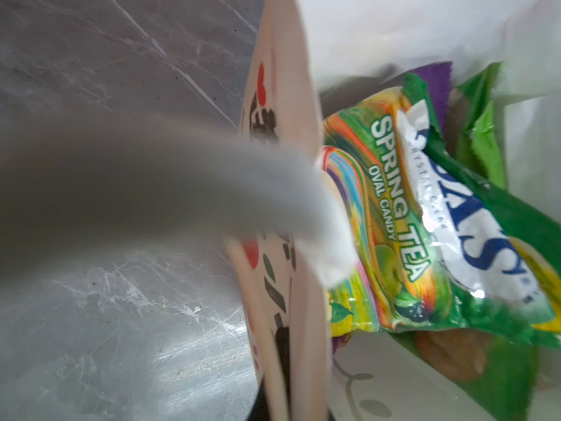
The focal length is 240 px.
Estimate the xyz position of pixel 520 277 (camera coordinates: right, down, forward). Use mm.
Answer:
(114, 30, 107)

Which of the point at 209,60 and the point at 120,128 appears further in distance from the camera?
the point at 209,60

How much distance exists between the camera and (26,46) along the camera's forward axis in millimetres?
245

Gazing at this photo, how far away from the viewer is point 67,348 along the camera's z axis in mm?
244

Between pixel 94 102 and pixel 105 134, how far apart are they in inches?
1.25

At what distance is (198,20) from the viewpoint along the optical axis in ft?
1.013

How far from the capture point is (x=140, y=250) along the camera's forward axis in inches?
10.66

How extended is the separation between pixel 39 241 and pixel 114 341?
0.387 ft

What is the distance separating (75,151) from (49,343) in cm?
18.1

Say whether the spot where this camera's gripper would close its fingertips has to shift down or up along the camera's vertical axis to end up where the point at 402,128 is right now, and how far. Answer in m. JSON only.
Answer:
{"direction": "up", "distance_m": 0.092}

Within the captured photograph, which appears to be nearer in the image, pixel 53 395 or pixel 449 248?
pixel 449 248

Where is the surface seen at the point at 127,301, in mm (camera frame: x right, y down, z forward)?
(-165, 92, 264)

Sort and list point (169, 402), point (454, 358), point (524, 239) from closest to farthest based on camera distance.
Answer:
point (524, 239) < point (454, 358) < point (169, 402)

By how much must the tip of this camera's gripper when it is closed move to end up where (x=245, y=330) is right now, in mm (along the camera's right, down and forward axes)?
(-48, 94, 212)

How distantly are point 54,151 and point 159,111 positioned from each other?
0.359ft

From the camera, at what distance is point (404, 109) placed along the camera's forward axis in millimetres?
127

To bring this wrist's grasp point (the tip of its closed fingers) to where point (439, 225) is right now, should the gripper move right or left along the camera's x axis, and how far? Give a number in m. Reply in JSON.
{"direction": "right", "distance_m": 0.082}

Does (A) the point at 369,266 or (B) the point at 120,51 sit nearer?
(A) the point at 369,266

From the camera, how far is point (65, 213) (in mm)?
249

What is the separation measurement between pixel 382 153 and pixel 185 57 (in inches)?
11.32

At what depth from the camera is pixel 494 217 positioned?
0.116m

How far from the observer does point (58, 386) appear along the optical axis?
240 millimetres

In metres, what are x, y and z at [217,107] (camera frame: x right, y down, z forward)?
(-0.081, -0.127, 0.311)

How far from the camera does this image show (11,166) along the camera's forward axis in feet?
0.780

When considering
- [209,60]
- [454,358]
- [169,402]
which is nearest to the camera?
[454,358]

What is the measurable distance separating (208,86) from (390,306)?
309 millimetres

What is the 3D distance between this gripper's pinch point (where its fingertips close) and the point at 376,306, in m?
0.072
